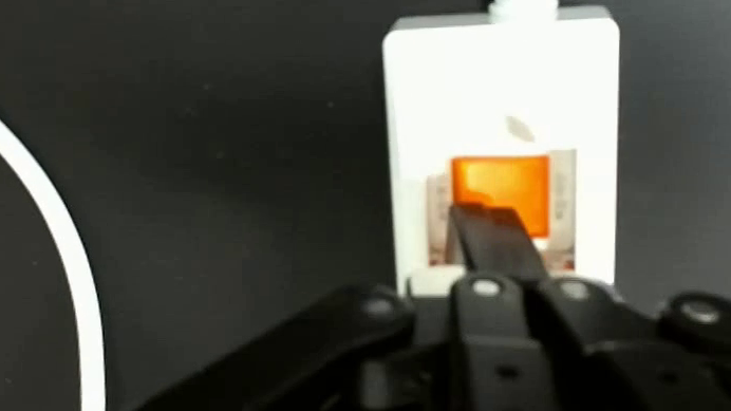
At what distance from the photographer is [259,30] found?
0.211 meters

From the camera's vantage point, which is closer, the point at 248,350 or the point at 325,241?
the point at 248,350

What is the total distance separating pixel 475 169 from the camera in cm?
18.1

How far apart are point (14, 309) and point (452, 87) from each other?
0.169 m

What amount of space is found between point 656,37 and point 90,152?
163mm

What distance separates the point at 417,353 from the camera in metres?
0.123

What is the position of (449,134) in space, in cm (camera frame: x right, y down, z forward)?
(2.0, -1.7, 18.1)

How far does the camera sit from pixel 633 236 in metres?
0.212

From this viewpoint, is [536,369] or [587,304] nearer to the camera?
[536,369]

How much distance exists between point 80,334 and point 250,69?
10.4cm

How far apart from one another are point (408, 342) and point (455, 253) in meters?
0.047

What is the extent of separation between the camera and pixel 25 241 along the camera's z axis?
247 millimetres

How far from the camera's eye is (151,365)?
25.4cm

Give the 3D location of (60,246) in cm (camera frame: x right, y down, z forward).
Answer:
(-9.6, 1.3, 24.1)

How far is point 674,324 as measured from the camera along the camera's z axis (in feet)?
0.397

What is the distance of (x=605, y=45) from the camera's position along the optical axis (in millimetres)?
171

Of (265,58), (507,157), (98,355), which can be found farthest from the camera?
(98,355)

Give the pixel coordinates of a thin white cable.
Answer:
[74,263]

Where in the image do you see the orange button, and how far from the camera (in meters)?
(518, 182), 0.181 meters
